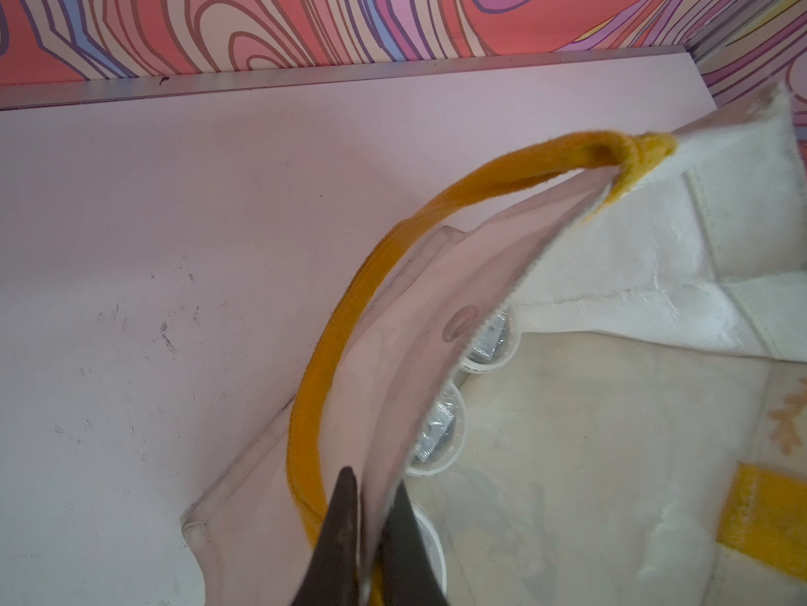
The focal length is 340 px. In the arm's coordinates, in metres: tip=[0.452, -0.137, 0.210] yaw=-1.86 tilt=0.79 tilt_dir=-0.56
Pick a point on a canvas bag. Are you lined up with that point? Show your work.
Canvas bag: at (709, 295)
Going straight down, the gripper lands at: (298, 434)
Gap right in the image: about 0.189 m
Gap up in the image: about 0.070 m
Image right, in the arm's axes = (cos(yaw), sin(yaw)) = (cos(-1.86), sin(-1.86)) = (-0.285, -0.958)
Image up, in the arm's axes = (-sin(yaw), cos(yaw)) = (0.958, -0.285)
Move = gap right * image right + gap up * image up = 0.189 * (-0.285, -0.958) + 0.070 * (0.958, -0.285) = (0.013, -0.201) m
Target = tip + move = (0.452, -0.137) + (0.013, -0.201) = (0.465, -0.338) m
Distance to move = sqrt(0.013^2 + (-0.201)^2) = 0.201 m
Lined up (within 0.02 m)? 0.201 >= 0.02, so no
